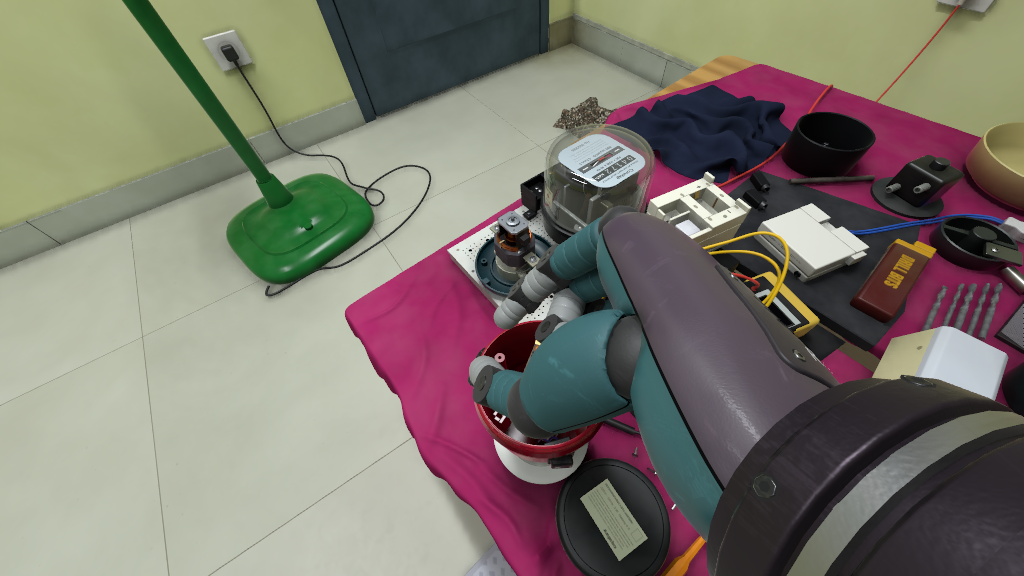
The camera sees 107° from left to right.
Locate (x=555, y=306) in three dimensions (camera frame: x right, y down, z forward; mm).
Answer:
(20, 9, 176)

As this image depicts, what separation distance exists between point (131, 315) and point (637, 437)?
1234mm

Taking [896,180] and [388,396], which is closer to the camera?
[896,180]

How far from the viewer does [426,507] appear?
2.196 feet

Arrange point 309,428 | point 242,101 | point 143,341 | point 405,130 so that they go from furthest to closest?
point 405,130
point 242,101
point 143,341
point 309,428

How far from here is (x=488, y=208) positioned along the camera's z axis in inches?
43.45

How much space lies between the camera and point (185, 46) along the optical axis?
100.7 cm

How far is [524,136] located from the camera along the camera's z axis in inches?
51.21

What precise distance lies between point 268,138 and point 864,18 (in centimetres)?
168.5

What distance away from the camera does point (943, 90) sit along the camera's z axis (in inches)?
33.48

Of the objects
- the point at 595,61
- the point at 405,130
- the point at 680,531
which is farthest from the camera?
the point at 595,61

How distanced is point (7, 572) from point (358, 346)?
26.08 inches

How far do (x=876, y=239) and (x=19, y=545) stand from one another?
144.5 cm

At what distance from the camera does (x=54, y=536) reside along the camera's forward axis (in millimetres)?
678

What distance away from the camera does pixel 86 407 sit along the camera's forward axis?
0.818 m

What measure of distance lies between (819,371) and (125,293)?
4.666 feet

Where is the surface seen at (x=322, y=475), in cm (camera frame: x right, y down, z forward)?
(-35.6, 35.2, 71.0)

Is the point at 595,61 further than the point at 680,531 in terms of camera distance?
Yes

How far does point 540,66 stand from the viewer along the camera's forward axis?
158.4 centimetres

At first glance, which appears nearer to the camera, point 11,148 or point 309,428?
point 309,428

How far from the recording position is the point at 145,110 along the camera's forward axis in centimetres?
104.3

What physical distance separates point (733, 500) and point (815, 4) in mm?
1378

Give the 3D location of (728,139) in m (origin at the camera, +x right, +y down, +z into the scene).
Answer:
(0.333, -0.229, 0.583)
